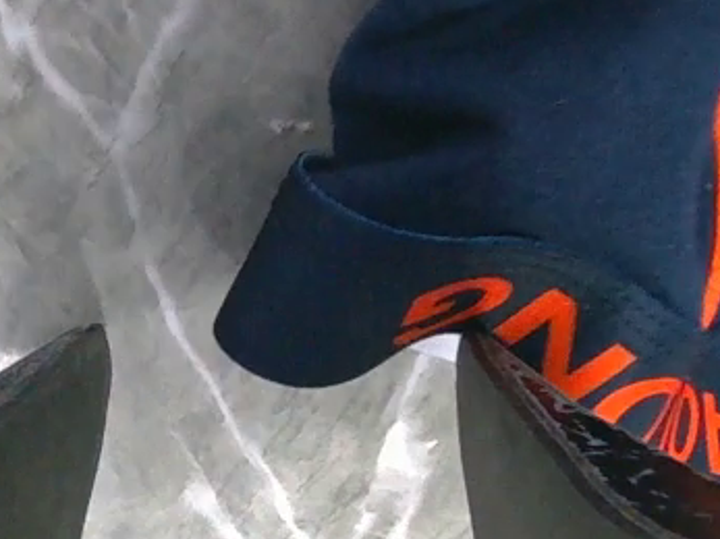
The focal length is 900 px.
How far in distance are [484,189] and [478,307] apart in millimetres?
19

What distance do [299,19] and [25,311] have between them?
0.215ft

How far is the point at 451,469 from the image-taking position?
0.670 ft

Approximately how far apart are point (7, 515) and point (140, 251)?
0.06 m

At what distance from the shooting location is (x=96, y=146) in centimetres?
13.8

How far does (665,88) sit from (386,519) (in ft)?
0.38

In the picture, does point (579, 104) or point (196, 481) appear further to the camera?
point (196, 481)

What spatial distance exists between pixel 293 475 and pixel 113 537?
0.04 m

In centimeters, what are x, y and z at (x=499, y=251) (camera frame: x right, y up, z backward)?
(2.0, 0.3, -13.3)

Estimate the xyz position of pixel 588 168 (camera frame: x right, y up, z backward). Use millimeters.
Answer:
(34, 15, -134)

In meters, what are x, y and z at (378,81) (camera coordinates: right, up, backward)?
(0.003, 0.027, -0.130)

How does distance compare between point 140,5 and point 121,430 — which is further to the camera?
point 121,430

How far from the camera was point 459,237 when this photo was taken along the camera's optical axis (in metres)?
0.13

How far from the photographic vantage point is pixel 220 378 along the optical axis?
16.7cm

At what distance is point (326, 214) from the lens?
5.08 inches

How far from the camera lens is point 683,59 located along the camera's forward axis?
0.13 m

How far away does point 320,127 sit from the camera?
6.00 inches

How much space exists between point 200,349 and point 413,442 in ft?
0.19

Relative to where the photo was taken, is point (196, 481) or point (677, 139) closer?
point (677, 139)

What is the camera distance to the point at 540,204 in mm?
134

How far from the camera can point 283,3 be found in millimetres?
140
